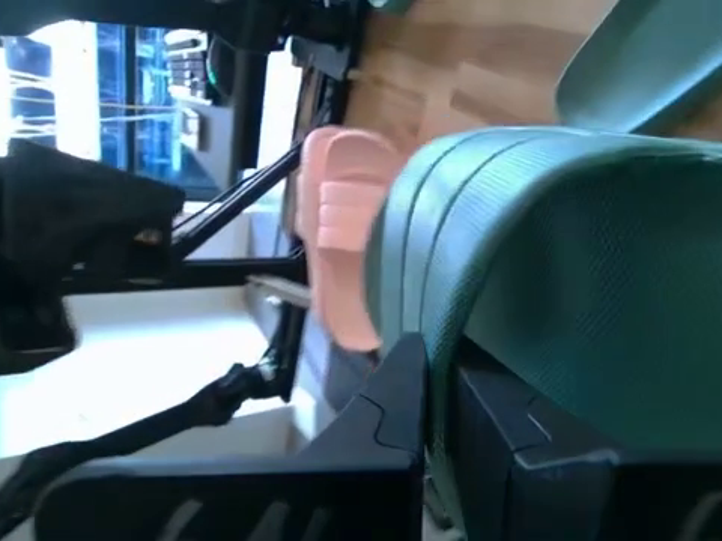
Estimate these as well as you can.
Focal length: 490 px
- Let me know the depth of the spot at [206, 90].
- roughly 102 cm
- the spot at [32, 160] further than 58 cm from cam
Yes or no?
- no
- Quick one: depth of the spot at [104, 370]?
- roughly 297 cm
